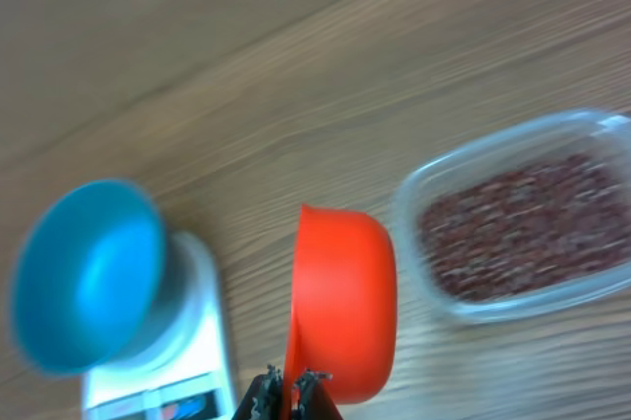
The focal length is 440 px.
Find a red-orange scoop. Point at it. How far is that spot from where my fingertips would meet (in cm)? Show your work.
Where the fingertips would meet: at (297, 399), depth: about 9.5 cm
Red-orange scoop: at (345, 275), depth: about 10.8 cm
Forward = object depth - fingertip depth = 10.8 - 9.5 = 1.3 cm
Right of the fingertips: about 1.2 cm
Down from the fingertips: about -2.6 cm
Straight-line distance = sqrt(forward^2 + right^2 + down^2) = sqrt(1.3^2 + 1.2^2 + (-2.6)^2) = 3.1 cm
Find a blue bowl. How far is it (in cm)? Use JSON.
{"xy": [91, 267], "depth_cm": 44.0}
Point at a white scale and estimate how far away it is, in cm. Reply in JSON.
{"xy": [157, 395], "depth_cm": 39.3}
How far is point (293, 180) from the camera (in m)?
0.438
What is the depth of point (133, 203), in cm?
40.1
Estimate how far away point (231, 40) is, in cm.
51.7
